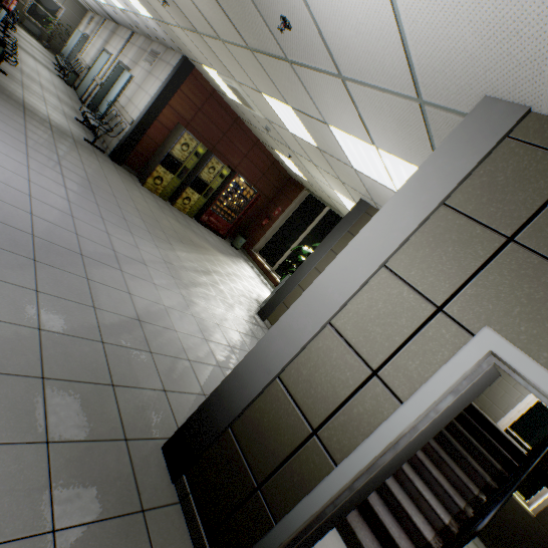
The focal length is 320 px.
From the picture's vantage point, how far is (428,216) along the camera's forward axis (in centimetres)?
190

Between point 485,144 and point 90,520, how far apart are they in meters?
3.07

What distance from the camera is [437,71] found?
2.14 metres

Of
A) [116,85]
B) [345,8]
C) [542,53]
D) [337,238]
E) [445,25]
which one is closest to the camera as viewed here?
[542,53]

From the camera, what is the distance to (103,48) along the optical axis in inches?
568

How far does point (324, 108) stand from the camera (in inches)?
165

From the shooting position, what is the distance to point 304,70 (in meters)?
3.74

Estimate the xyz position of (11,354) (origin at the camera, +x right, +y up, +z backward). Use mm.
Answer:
(-1774, -556, -2249)

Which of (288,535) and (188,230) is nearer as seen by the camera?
(288,535)

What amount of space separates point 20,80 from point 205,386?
10125mm

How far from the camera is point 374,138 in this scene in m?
3.73

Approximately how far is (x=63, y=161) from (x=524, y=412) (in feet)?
32.8

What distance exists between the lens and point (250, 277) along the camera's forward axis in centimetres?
959

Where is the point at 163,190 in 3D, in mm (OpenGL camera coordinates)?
(-3116, 2346, -9421)

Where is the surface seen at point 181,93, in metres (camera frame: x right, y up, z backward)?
(-2.45, 4.78, -8.98)

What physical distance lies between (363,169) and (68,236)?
4.14 metres

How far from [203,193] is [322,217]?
391 cm

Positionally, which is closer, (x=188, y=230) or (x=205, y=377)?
(x=205, y=377)

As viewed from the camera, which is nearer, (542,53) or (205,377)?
(542,53)

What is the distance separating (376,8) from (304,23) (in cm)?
104

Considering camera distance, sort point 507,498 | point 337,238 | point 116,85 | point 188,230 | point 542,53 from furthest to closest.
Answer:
point 116,85, point 188,230, point 337,238, point 507,498, point 542,53

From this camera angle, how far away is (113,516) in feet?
6.00

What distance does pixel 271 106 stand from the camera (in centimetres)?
621
